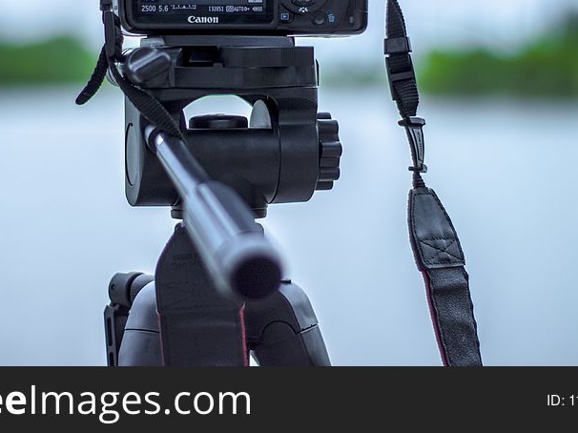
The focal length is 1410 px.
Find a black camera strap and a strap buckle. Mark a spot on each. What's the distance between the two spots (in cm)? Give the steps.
Black camera strap: at (403, 92), depth ≈ 75.9 cm
Strap buckle: at (415, 142), depth ≈ 76.3 cm
Difference in the image plane ≈ 2.8 cm
Depth difference = 76.3 - 75.9 = 0.4 cm
Total distance = √(difference in the image plane² + depth difference²) = √(2.8² + 0.4²) = 2.8 cm
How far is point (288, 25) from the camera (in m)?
0.734
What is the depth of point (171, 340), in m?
0.718
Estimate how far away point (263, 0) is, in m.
0.731
